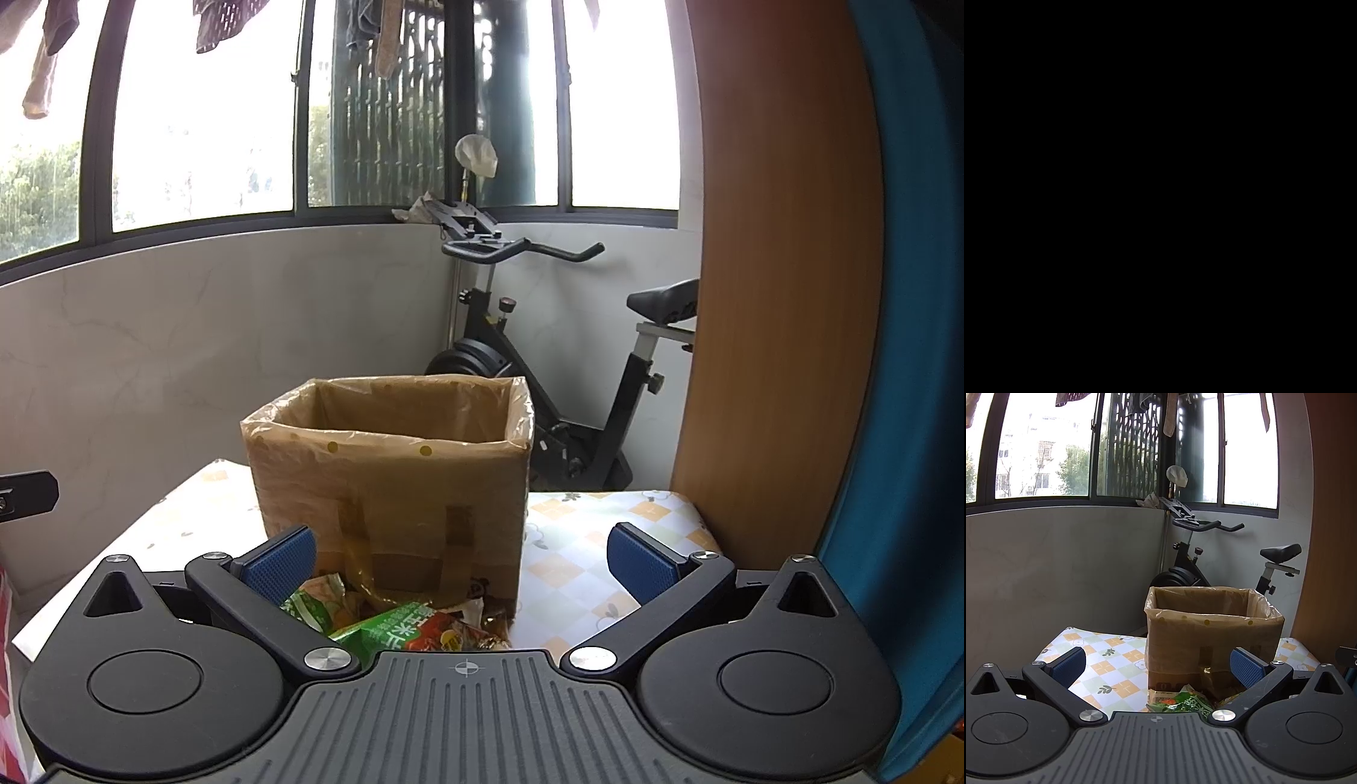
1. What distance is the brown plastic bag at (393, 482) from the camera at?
429 millimeters
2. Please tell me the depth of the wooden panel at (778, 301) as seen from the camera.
540 millimeters
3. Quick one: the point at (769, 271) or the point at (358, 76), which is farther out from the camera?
the point at (358, 76)
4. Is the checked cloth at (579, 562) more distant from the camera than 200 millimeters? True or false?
true
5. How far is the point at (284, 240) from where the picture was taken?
1327 millimeters
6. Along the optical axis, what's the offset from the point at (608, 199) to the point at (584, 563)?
-890 millimeters
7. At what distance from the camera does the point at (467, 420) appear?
602 millimeters
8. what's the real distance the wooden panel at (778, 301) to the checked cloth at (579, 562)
487 millimeters
